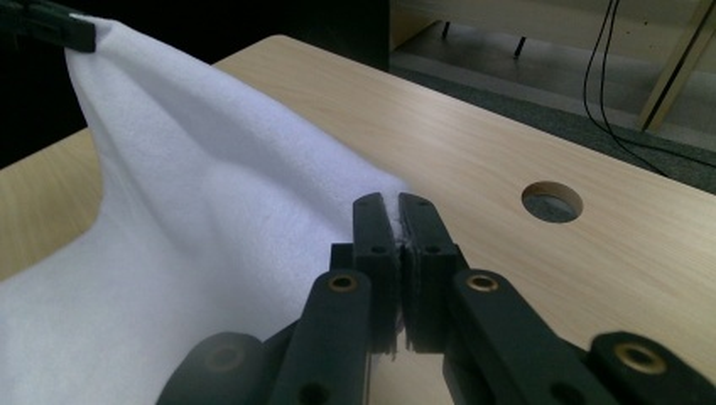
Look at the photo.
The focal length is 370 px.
> Estimate how far from the lens pixel <411, 120> is.
426 millimeters.
> Relative to the camera, is pixel <80, 365> farther off than pixel <244, 63>? Yes or no?
No.
> Is it more than 460 millimeters from the camera to pixel <274, 54>? Yes or no?
Yes.
> Depth estimate for pixel <539, 336>, please.
56 millimeters.
> Give an estimate of the distance between pixel <433, 336> and pixel <411, 120>.
370 millimeters.
> Work out how far pixel <433, 336> is from the camera's viewpoint.
80 millimeters.
